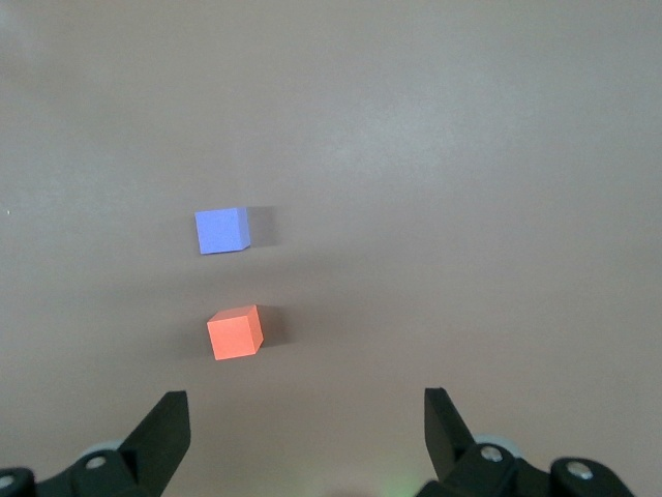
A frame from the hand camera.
> Quick one: depth of the spot at column 491, row 379? (Unit: centimeters)
65.6
> Quick one: depth of the spot at column 161, row 57? (Unit: centimeters)
59.5
> Quick one: depth of the spot at column 577, row 214? (Unit: centimeters)
61.3
> Quick one: depth of the spot at column 198, row 463? (Unit: centimeters)
69.3
